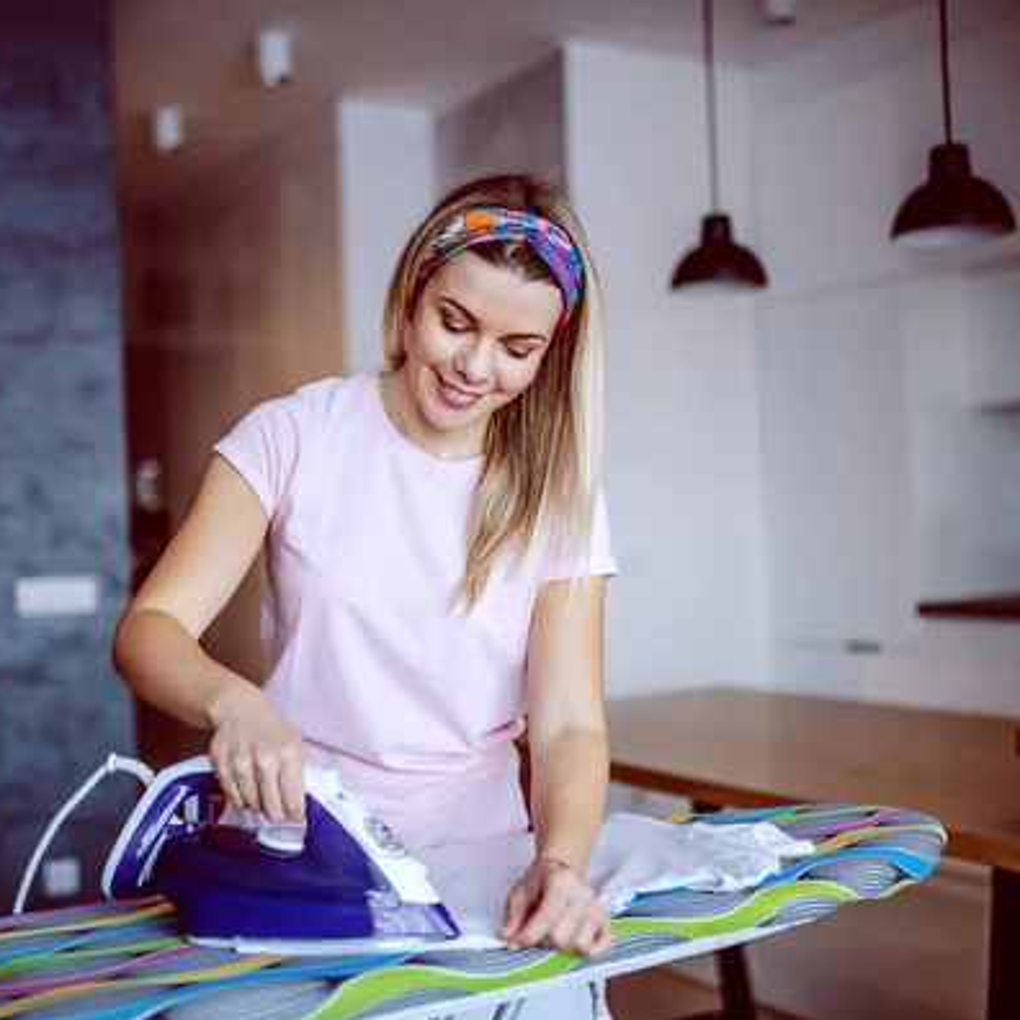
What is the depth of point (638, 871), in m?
1.229
